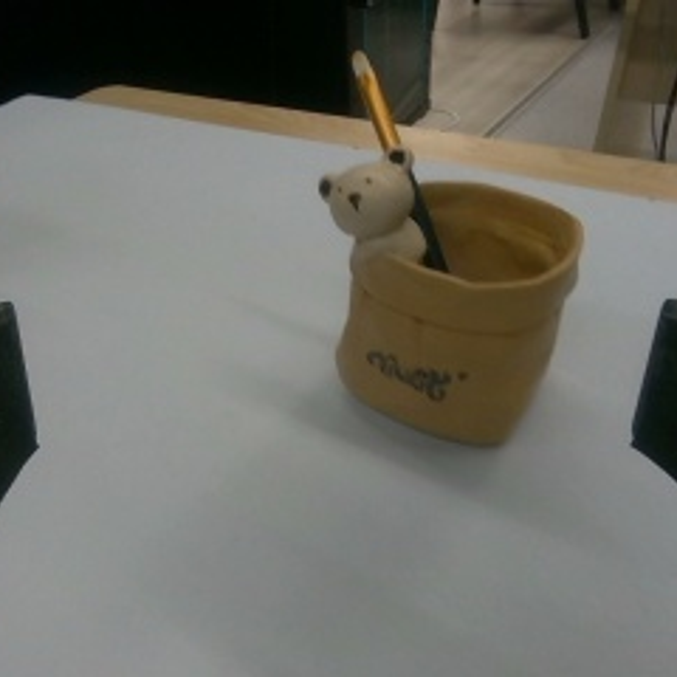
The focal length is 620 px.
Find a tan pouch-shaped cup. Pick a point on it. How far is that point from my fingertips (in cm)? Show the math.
Where the fingertips would meet: pixel (338, 374), depth ≈ 11.2 cm
Tan pouch-shaped cup: pixel (447, 345), depth ≈ 20.8 cm
Forward = object depth - fingertip depth = 20.8 - 11.2 = 9.6 cm
Right of the fingertips ≈ 4.4 cm
Down from the fingertips ≈ -0.4 cm
Distance = √(forward² + right² + down²) = √(9.6² + 4.4² + (-0.4)²) = 10.6 cm
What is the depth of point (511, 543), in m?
0.204
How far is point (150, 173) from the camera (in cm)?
46.3
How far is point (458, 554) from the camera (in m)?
0.203
